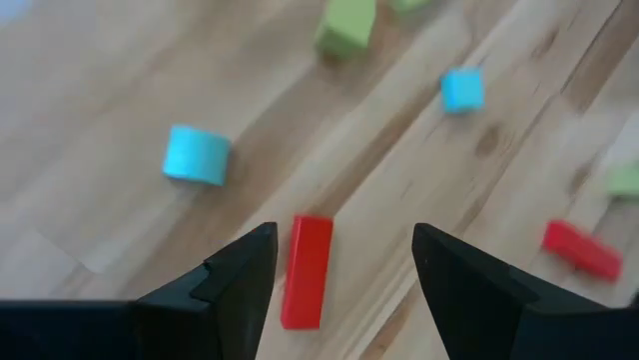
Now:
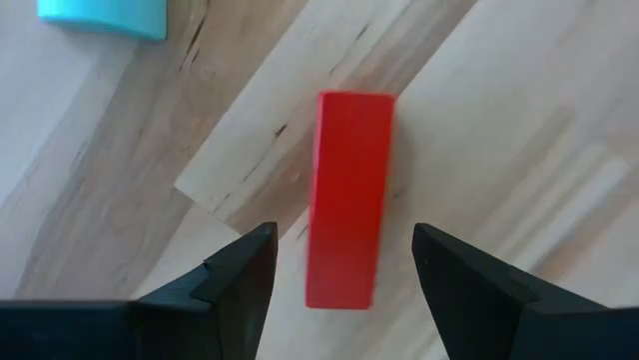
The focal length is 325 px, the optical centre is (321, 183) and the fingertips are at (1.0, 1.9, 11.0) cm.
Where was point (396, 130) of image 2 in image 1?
[332, 235]
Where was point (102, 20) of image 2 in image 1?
[194, 176]
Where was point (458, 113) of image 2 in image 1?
[361, 227]
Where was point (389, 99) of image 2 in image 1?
[332, 222]
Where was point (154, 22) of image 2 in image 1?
[217, 177]
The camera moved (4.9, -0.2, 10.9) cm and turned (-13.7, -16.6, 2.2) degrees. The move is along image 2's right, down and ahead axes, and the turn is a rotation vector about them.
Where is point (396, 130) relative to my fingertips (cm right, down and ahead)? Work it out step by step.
Match in image 1: (332, 235)
Lens distortion: small
Without the rotation = (332, 235) rotated by (13.7, 16.6, -2.2) degrees = (430, 155)
Shift in x = 430 − 396 = 34 px
Pixels from centre = 430 − 321 = 109 px
Depth = (focal length × move right − pixels from centre × move ahead) / shift = (325 × 4.9 − 109 × 10.9) / 34 = (1592.5 − 1188.1) / 34 = 404.4 / 34 = 11.9 cm
Right of the camera = (x − centre x) × depth / focal length = (396 − 321) × 11.9 / 325 = 2.7 cm
Down from the camera = (y − centre y) × depth / focal length = (130 − 183) × 11.9 / 325 = -1.9 cm
From the fingertips = (right, down, depth) − fingertips = (2.7, -1.9, 11.9) − (1.0, 1.9, 11.0) = (1.7, -3.8, 0.9) cm
Between the fingers? no
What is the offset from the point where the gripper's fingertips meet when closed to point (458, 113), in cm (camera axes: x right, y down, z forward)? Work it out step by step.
Match in image 1: (361, 227)
Lens distortion: small
Without the rotation = (361, 227) rotated by (13.7, 16.6, -2.2) degrees = (464, 145)
Shift in y = 145 − 113 = 32 px
Pixels from centre = 145 − 183 = -38 px
Depth = (focal length × move down − pixels from centre × move ahead) / shift = (325 × (-0.2) − (-38) × 10.9) / 32 = (-65 − (-414.2)) / 32 = 349.2 / 32 = 10.9 cm
Right of the camera = (x − centre x) × depth / focal length = (458 − 321) × 10.9 / 325 = 4.6 cm
Down from the camera = (y − centre y) × depth / focal length = (113 − 183) × 10.9 / 325 = -2.3 cm
From the fingertips = (right, down, depth) − fingertips = (4.6, -2.3, 10.9) − (1.0, 1.9, 11.0) = (3.6, -4.2, -0.1) cm
Between the fingers? no
